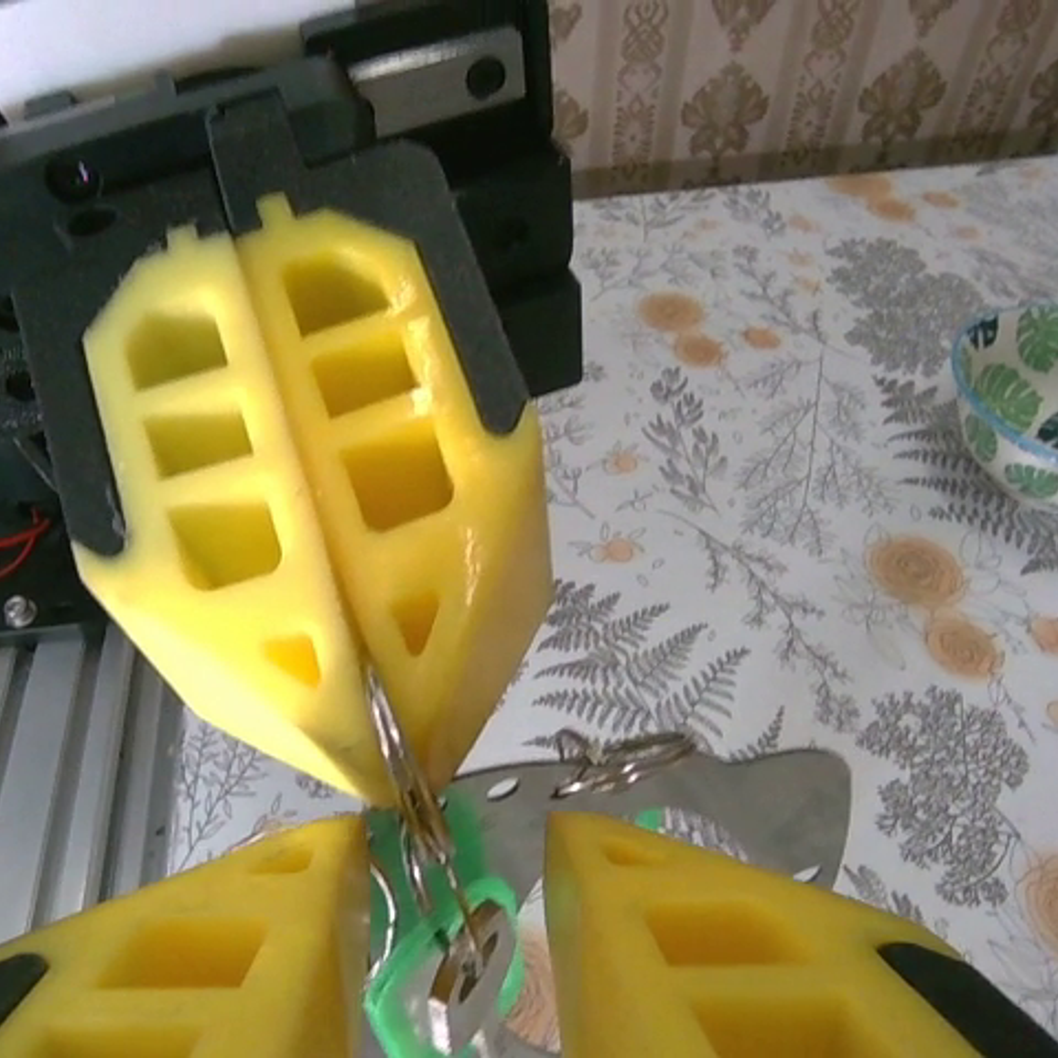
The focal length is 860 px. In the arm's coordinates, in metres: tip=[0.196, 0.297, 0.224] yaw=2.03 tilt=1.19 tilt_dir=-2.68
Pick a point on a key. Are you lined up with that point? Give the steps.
Key: pixel (444, 968)
Where the gripper would land, going straight down: (459, 884)
Offset right in the picture ≈ -0.002 m
Offset up in the picture ≈ -0.007 m
Picture right, in the arm's axes = (cos(yaw), sin(yaw)) = (cos(2.03), sin(2.03)) = (-0.443, 0.896)
Picture up, in the arm's axes = (-sin(yaw), cos(yaw)) = (-0.896, -0.443)
Move = offset right * picture right + offset up * picture up = -0.002 * (-0.443, 0.896) + (-0.007) * (-0.896, -0.443) = (0.007, 0.001) m
New position = tip + move = (0.196, 0.297) + (0.007, 0.001) = (0.203, 0.298) m
Distance to move = sqrt(0.007^2 + 0.001^2) = 0.007 m
Lined up (within 0.02 m)? 0.007 < 0.02, so yes
